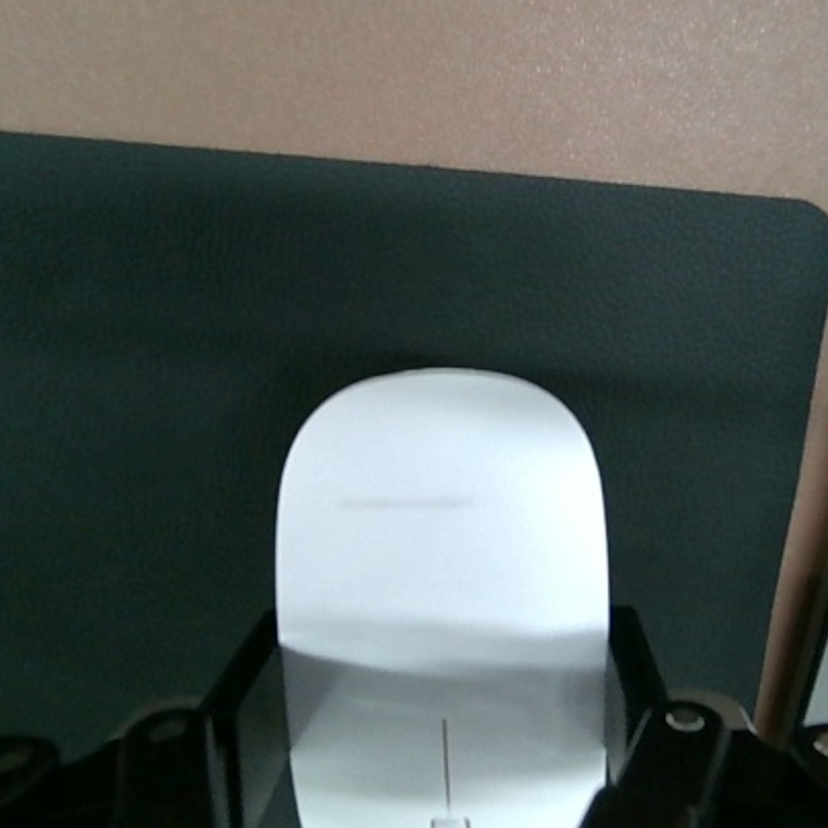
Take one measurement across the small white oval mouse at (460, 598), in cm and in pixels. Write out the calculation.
Physical span ≈ 6.0 cm
Endpoints: (276, 598), (607, 598)
Span in pixels = 607 - 276 = 331 px
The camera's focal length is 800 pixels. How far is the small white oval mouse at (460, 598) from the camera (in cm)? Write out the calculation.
Distance = focal length × physical span / span in pixels = 800 × 6.0 / 331 = 14.5 cm
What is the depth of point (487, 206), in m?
0.162
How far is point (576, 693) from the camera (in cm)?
14.5
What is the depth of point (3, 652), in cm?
17.8
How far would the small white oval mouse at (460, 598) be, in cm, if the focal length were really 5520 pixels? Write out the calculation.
Distance = focal length × physical span / span in pixels = 5520 × 6.0 / 331 = 100.1 cm
